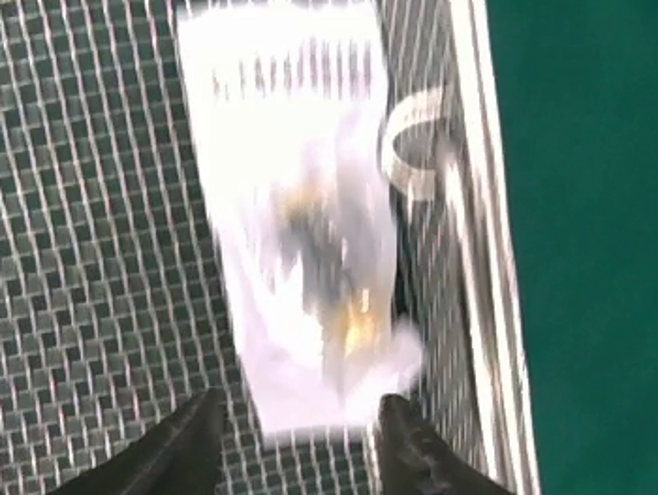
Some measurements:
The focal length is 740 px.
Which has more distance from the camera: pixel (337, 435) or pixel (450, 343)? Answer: pixel (337, 435)
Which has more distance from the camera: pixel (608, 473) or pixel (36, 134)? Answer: pixel (608, 473)
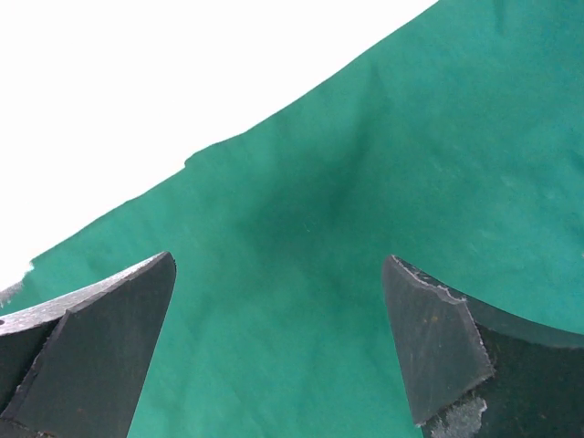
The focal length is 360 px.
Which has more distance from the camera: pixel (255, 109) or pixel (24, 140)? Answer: pixel (24, 140)
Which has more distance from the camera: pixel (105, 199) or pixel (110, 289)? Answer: pixel (105, 199)
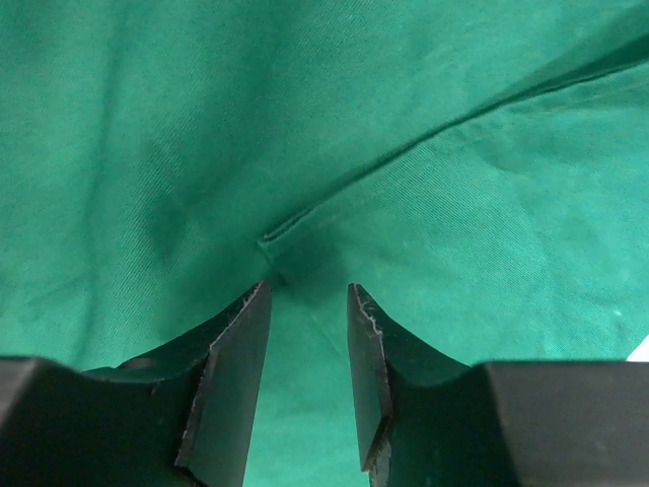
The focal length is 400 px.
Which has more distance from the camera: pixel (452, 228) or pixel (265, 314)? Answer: pixel (452, 228)
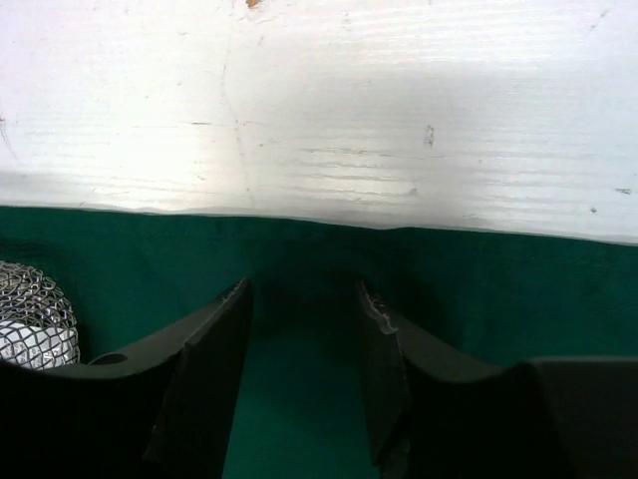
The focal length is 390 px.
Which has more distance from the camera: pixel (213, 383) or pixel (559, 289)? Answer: pixel (559, 289)
